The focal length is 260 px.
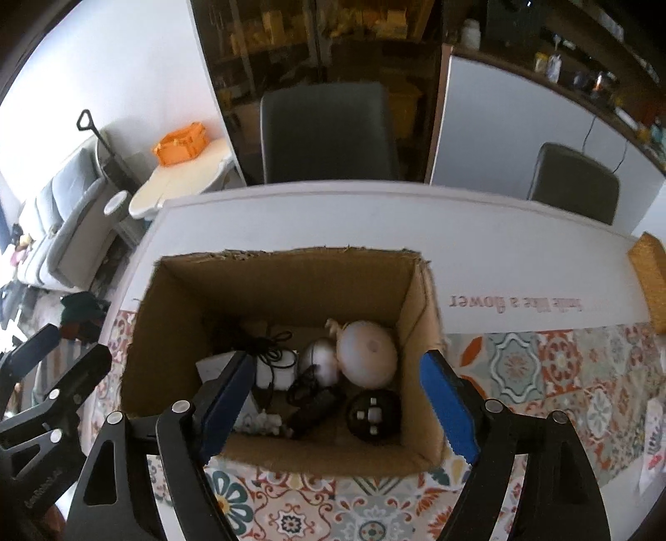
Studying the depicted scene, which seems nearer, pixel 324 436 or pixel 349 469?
pixel 349 469

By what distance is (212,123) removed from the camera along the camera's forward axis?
3.661ft

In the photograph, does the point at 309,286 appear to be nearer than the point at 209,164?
Yes

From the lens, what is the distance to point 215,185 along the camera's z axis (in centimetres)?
97.3

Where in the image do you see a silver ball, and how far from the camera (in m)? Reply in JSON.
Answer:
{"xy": [321, 360], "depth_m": 0.258}

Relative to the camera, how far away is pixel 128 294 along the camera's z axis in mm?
374

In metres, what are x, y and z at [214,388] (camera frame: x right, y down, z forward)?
(-0.045, 0.037, 0.081)

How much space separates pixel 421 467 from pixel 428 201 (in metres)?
0.426

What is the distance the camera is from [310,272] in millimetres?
207

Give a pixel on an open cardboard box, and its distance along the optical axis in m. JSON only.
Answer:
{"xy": [283, 283], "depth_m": 0.225}

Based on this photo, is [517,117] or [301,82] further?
[301,82]

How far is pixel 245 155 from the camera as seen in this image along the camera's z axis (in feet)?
3.348

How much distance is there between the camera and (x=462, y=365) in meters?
0.280

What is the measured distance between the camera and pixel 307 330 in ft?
1.007

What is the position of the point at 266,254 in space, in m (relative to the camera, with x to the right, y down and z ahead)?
(-0.054, -0.024, 0.191)

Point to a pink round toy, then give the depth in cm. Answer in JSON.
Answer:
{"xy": [366, 354], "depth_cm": 24.2}

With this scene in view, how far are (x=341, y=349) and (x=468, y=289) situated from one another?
0.210 m

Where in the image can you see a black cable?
[271, 366]

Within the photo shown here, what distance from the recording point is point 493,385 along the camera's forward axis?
0.260 meters

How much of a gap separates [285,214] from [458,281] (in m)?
0.305

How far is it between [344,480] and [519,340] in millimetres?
288
